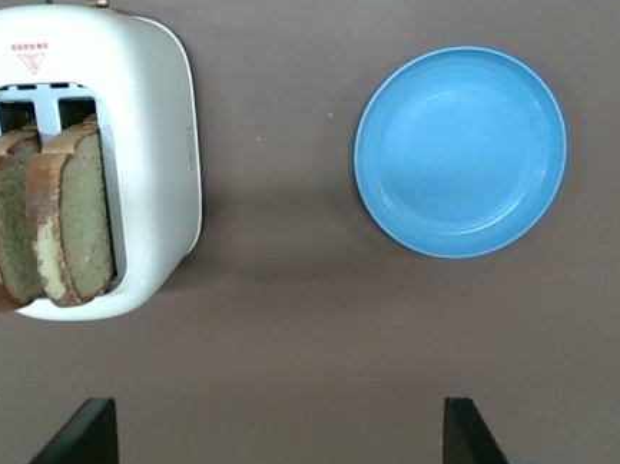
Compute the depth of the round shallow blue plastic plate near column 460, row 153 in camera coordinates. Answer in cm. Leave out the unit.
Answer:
53.2
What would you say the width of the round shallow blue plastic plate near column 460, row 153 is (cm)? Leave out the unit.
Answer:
19.5
